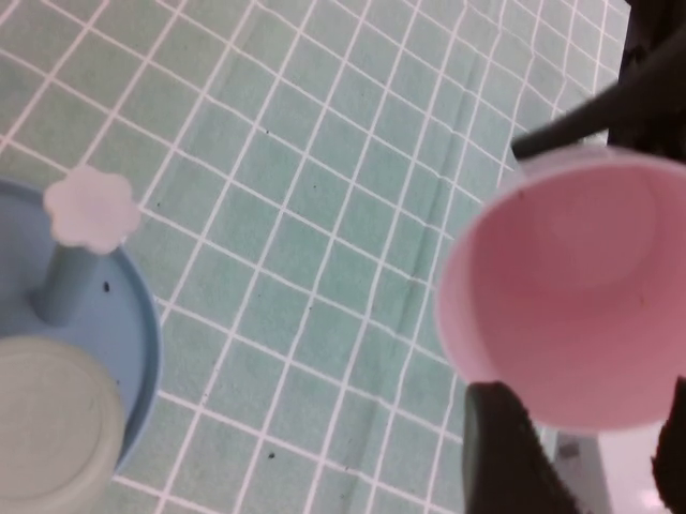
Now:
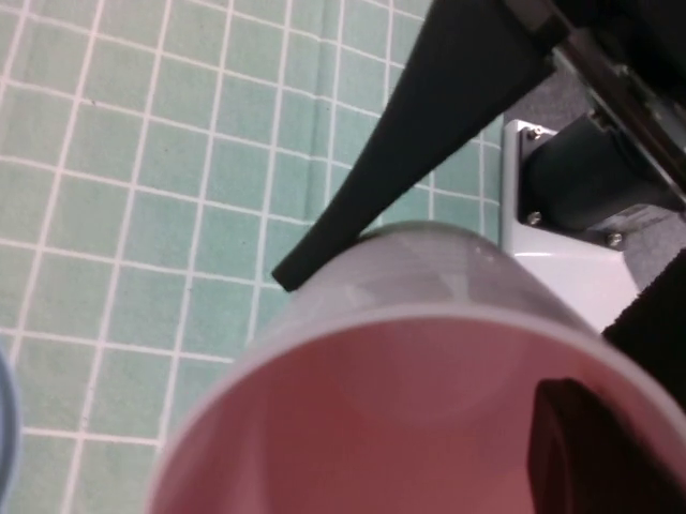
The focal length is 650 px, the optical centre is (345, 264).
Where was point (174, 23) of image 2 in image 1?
[341, 86]
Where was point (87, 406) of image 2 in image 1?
[210, 384]
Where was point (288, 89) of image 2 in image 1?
[419, 163]
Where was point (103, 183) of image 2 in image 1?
[261, 200]
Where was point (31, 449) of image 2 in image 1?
[159, 410]
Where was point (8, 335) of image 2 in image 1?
[160, 304]
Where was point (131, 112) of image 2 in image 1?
[294, 148]
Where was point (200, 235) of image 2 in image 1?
[327, 264]
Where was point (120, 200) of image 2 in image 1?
[271, 219]
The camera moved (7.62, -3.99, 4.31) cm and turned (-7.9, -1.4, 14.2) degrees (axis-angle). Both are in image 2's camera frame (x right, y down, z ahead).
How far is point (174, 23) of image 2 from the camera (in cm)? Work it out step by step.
Match in image 1: (341, 86)
Lens distortion: small
With the camera's turn undone = (341, 86) rotated by (7.9, 1.4, -14.2) degrees = (300, -9)
Parallax in x = 300 − 174 = 126 px
Pixels from centre = 300 − 345 = -45 px
Depth = (focal length × move right − pixels from centre × move ahead) ÷ parallax = (650 × 7.62 − (-45) × 4.31) ÷ 126 = (4953 − (-193.95)) ÷ 126 = 5146.95 ÷ 126 = 40.8 cm
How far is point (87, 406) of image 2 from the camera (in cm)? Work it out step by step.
Match in image 1: (210, 384)
Lens distortion: small
With the camera's turn undone = (210, 384) rotated by (7.9, 1.4, -14.2) degrees = (251, 320)
Parallax in x = 251 − 87 = 164 px
Pixels from centre = 251 − 345 = -94 px
Depth = (focal length × move right − pixels from centre × move ahead) ÷ parallax = (650 × 7.62 − (-94) × 4.31) ÷ 164 = (4953 − (-405.14)) ÷ 164 = 5358.14 ÷ 164 = 32.7 cm
